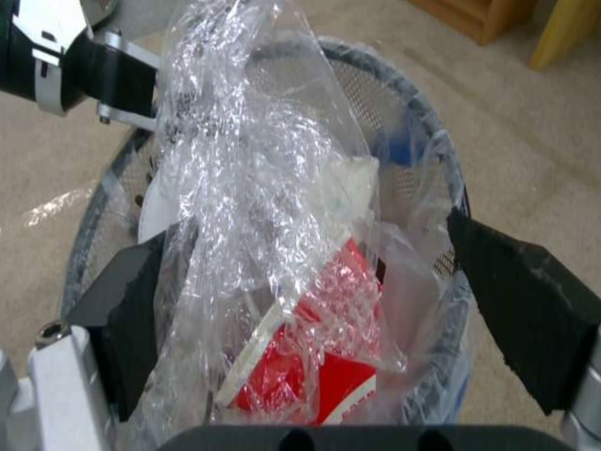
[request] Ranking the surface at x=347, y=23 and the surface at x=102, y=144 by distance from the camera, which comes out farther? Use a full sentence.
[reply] Between the surface at x=102, y=144 and the surface at x=347, y=23, the one that lies farther from the camera is the surface at x=347, y=23.
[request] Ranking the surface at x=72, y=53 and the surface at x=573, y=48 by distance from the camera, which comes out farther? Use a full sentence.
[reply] Between the surface at x=573, y=48 and the surface at x=72, y=53, the one that lies farther from the camera is the surface at x=573, y=48.
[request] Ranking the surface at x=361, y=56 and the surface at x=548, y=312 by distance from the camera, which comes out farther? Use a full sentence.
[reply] Between the surface at x=548, y=312 and the surface at x=361, y=56, the one that lies farther from the camera is the surface at x=361, y=56.
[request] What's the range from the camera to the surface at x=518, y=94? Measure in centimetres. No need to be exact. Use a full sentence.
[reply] The distance from the camera to the surface at x=518, y=94 is 89 cm.
